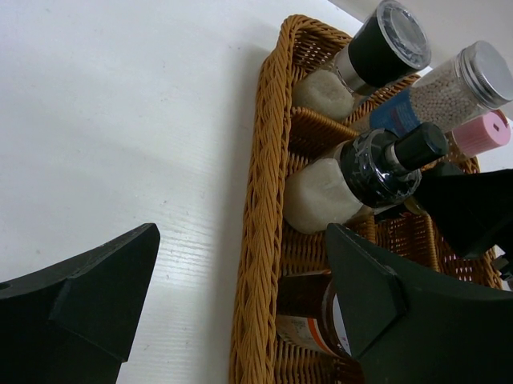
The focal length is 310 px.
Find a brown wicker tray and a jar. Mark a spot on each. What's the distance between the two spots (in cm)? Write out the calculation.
Brown wicker tray: at (406, 238), depth ≈ 33.8 cm
Jar: at (473, 84), depth ≈ 24.9 cm
Gap across the image ≈ 13.6 cm
Depth gap = 33.8 − 24.9 = 8.9 cm
Straight-line distance = √(gap across the image² + depth gap²) = √(13.6² + 8.9²) = 16.3 cm
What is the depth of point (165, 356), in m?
0.226
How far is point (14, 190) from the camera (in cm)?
21.3
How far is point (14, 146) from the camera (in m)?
0.221
